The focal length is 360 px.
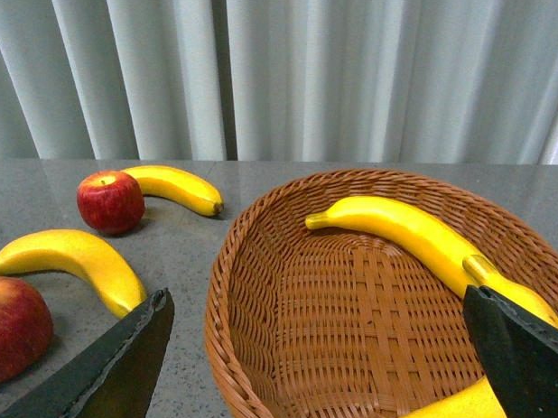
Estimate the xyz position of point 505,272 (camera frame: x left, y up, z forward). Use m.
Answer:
(-0.191, -0.053, 0.299)

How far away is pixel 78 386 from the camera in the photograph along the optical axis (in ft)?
0.213

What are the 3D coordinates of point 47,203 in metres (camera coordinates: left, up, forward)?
(0.315, 0.007, 0.484)

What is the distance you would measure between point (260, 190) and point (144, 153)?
248 mm

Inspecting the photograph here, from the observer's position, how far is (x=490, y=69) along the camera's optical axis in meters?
0.550

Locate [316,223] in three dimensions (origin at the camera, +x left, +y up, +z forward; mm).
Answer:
(-39, -15, 371)

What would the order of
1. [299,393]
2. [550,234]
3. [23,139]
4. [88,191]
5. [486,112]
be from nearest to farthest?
[299,393], [88,191], [550,234], [486,112], [23,139]

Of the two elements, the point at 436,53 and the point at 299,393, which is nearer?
the point at 299,393

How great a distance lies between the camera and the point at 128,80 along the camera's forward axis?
56.6cm

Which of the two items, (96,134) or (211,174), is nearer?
(211,174)

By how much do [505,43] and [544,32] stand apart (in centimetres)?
5.2

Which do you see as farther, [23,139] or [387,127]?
[23,139]

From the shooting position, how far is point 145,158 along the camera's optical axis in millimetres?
639

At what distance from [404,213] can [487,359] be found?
27.3 cm

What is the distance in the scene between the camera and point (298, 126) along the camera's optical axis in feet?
1.998

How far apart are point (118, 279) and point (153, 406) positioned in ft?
0.371

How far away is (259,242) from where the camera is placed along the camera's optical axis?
318 millimetres

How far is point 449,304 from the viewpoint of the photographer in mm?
295

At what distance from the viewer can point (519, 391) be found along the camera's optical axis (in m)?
0.080

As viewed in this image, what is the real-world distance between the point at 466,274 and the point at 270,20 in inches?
17.42

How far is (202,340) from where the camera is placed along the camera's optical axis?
0.919 ft

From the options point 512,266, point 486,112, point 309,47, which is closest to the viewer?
point 512,266

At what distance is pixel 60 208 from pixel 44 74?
0.847ft
